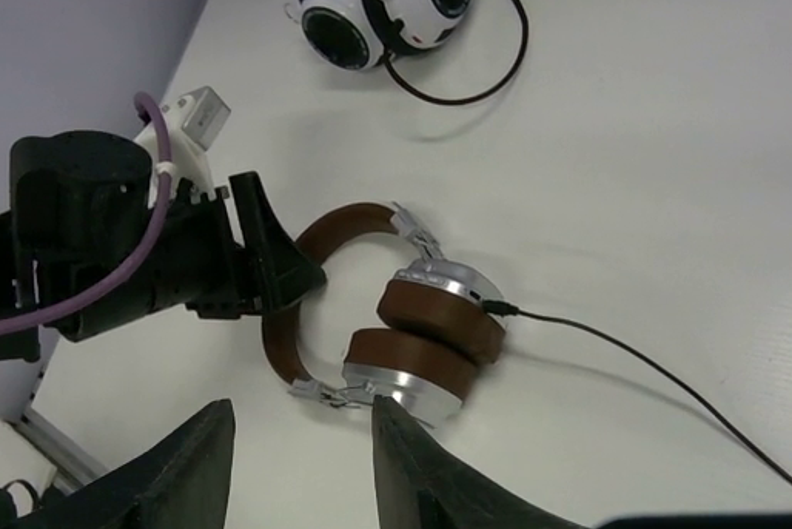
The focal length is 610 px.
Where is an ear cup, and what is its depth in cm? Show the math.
Position in the image: (429, 312)
Edge pixels: (384, 294), (501, 346)
Size in pixels = sqrt((501 - 384)**2 + (346 - 294)**2) = 128 px
Physical size ~ 7.7 cm
Depth = focal length * physical size / size in pixels = 610 * 7.7 / 128 = 36.7 cm
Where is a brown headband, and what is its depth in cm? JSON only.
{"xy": [359, 219], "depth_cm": 47.8}
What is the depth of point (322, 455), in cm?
45.5
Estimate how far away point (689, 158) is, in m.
0.357
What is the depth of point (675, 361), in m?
0.330
